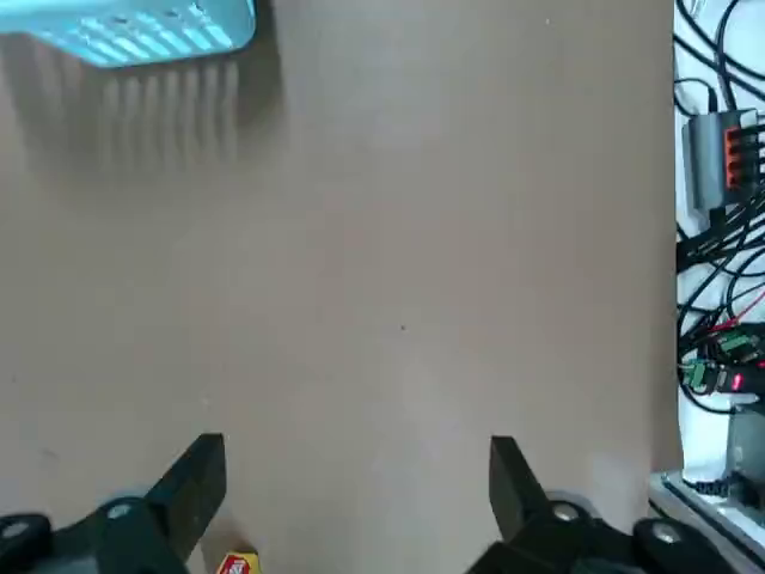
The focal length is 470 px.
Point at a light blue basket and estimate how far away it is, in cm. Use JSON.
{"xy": [108, 32], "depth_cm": 33.5}
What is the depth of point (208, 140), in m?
0.454
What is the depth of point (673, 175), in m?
0.479
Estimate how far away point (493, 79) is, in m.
0.459
